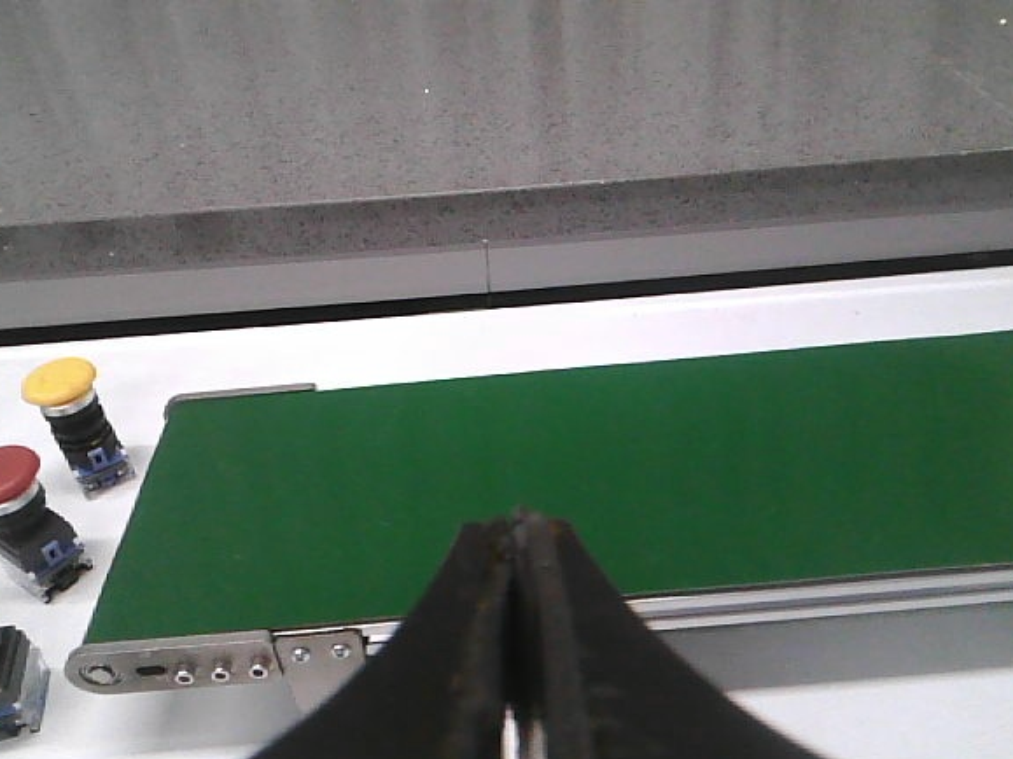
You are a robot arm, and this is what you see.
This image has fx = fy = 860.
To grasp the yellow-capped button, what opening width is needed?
4 centimetres

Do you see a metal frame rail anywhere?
Yes

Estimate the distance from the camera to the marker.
Not in view

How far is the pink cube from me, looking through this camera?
Not in the image

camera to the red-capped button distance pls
40 centimetres

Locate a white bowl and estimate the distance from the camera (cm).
Not in the image

